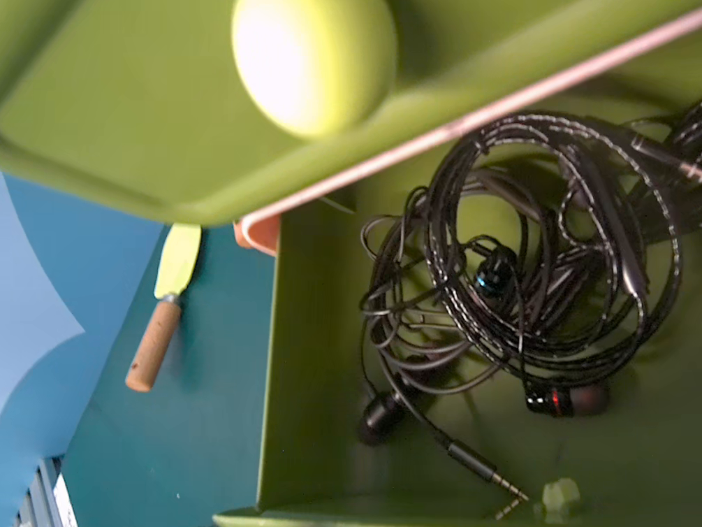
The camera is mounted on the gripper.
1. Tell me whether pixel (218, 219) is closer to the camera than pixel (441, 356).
yes
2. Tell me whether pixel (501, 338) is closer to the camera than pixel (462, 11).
no
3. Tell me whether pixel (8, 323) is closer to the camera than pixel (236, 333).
no
